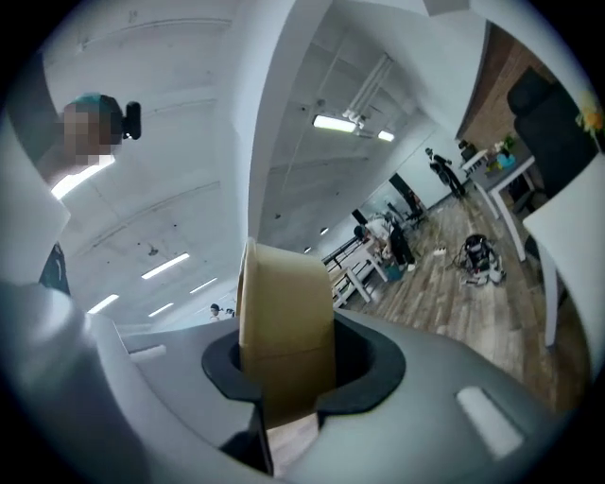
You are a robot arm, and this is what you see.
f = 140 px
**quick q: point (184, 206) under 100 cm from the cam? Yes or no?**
no

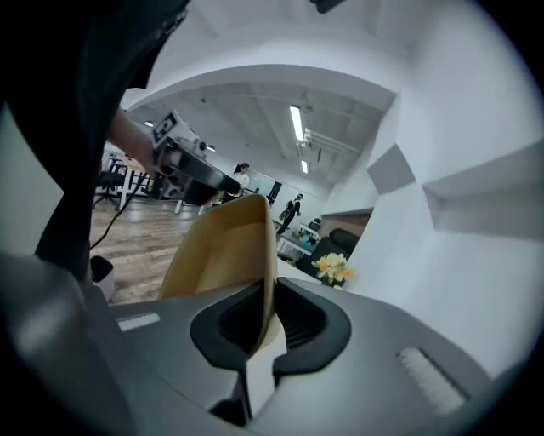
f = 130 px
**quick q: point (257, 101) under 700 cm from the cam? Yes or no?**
yes

